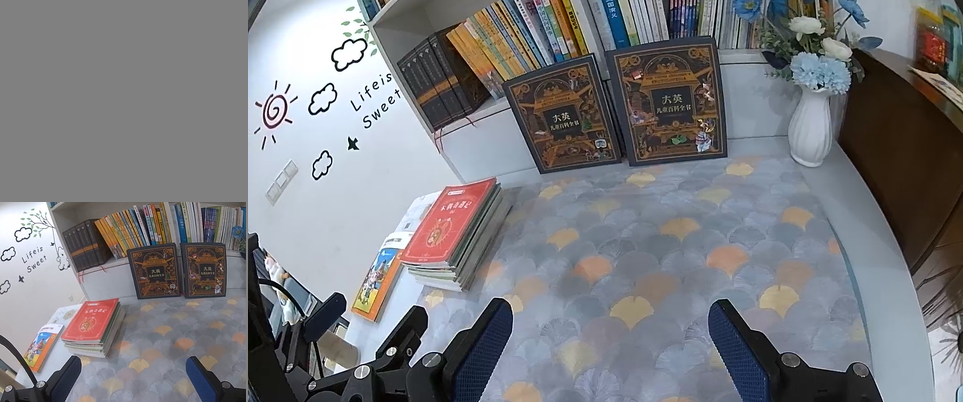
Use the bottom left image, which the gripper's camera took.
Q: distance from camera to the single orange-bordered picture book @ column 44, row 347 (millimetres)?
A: 503
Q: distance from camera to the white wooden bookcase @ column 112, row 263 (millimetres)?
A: 569
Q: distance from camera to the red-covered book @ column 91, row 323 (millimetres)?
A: 441
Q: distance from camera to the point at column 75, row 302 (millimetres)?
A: 2187
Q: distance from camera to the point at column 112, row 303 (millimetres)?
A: 509
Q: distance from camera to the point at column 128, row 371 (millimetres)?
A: 317
